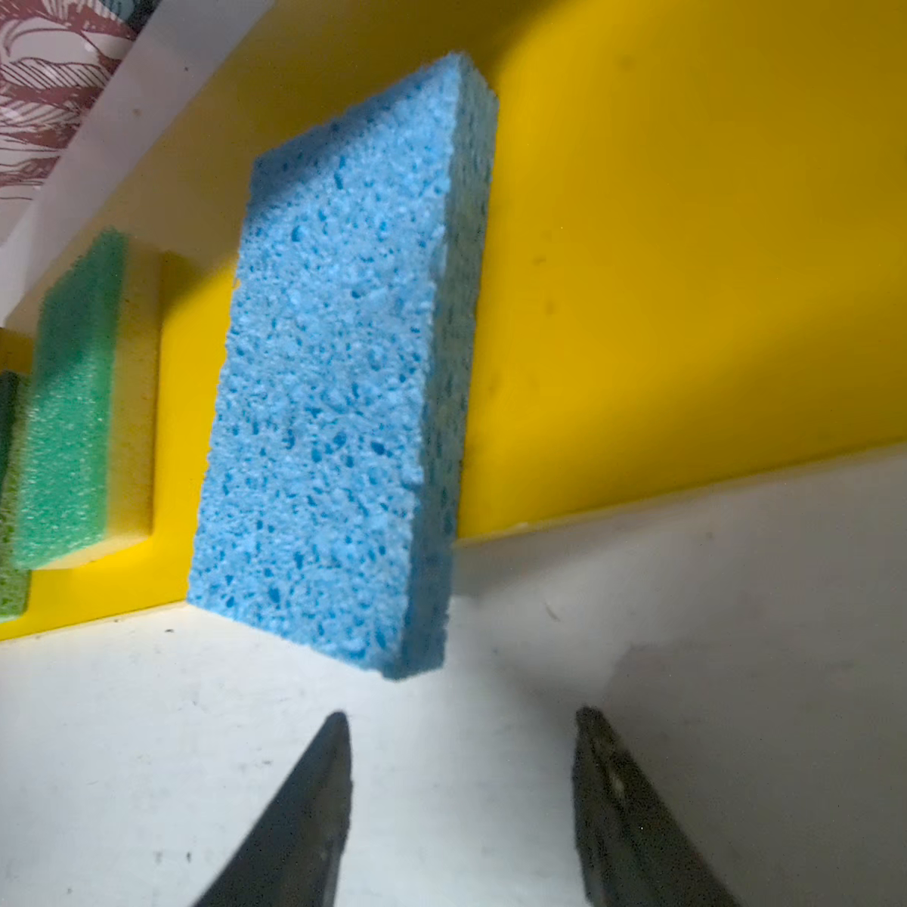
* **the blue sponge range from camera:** 0.110 m
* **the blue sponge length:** 0.118 m
